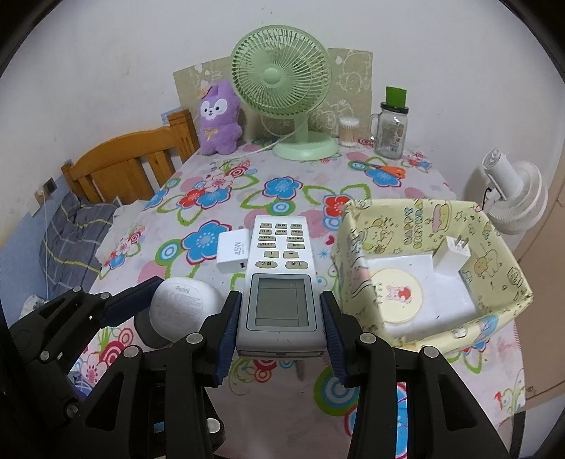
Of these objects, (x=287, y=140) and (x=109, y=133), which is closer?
(x=287, y=140)

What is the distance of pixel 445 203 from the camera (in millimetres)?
202

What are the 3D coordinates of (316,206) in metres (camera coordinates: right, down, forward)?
(0.061, -0.061, 0.365)

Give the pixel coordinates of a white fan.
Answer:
(512, 198)

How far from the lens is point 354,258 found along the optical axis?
169 millimetres

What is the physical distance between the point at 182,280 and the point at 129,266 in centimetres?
27.2

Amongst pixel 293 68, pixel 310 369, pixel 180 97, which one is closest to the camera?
pixel 310 369

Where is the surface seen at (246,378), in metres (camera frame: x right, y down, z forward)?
(-0.035, 0.140, 0.190)

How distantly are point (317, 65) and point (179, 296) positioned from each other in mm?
417

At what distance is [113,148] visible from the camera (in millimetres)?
635

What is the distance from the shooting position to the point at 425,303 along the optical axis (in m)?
0.212

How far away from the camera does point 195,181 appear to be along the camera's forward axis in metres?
0.478

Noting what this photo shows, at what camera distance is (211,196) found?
0.422 meters

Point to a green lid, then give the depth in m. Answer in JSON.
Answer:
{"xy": [396, 97], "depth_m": 0.364}

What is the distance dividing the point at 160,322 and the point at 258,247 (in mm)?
83

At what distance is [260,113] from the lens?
426 mm

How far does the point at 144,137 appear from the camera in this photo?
608 millimetres

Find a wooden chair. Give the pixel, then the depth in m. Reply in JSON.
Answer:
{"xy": [134, 166], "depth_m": 0.710}

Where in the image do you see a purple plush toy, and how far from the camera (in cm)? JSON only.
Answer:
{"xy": [217, 117], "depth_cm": 50.2}

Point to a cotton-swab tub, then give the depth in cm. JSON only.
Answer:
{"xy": [349, 131], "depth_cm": 50.3}

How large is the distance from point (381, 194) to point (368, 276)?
28.3 cm

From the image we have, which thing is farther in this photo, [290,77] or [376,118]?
[376,118]

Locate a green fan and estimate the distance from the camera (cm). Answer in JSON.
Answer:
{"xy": [283, 78], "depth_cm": 31.9}
